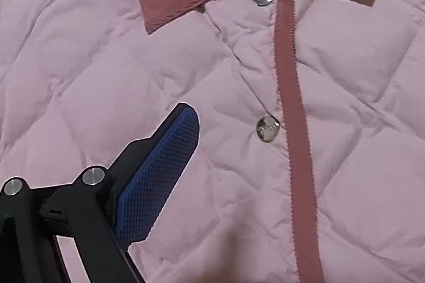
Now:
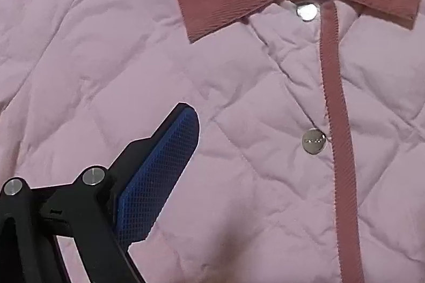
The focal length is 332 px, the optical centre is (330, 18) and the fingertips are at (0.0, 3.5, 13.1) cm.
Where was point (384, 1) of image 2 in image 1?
out of view
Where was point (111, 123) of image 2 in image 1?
[75, 117]
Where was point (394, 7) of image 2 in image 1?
out of view
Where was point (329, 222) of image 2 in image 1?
[284, 214]
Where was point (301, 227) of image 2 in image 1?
[255, 219]
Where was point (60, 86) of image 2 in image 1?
[32, 85]
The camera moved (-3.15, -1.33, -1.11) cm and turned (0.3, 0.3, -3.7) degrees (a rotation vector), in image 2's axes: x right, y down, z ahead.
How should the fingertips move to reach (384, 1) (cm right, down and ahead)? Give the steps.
In image 1: out of view, so can't triangulate
Estimated depth ≈ 24.5 cm
Right of the camera = (x - centre x) × depth / focal length = (384 - 330) × 24.5 / 332 = 4.0 cm
Down from the camera = (y - centre y) × depth / focal length = (1 - 18) × 24.5 / 332 = -1.3 cm
Offset = (right, down, depth) - fingertips = (4.0, -1.3, 24.5) - (0.0, 3.5, 13.1) = (4.0, -4.8, 11.4) cm
Between the fingers? no
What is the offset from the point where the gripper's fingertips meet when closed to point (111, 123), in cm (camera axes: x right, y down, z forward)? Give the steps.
In image 1: (75, 117)
Lens distortion: too large to triangulate
Estimated depth ≈ 17.8 cm
Right of the camera ≈ -14.7 cm
Down from the camera ≈ 7.1 cm
Offset = (right, down, depth) - fingertips = (-14.7, 7.1, 17.8) - (0.0, 3.5, 13.1) = (-14.7, 3.6, 4.7) cm
Between the fingers? no
